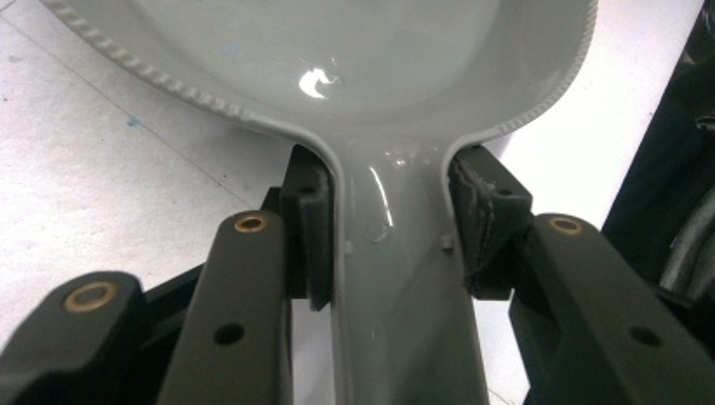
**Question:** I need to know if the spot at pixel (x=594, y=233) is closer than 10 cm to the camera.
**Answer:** yes

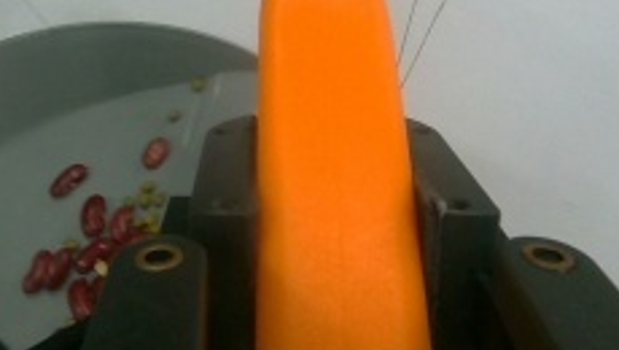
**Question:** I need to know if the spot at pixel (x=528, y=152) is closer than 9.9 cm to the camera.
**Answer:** no

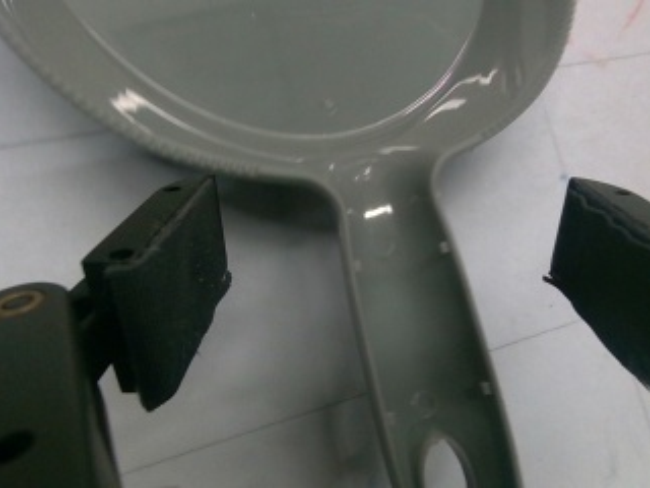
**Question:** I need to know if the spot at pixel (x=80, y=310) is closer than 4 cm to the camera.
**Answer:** no

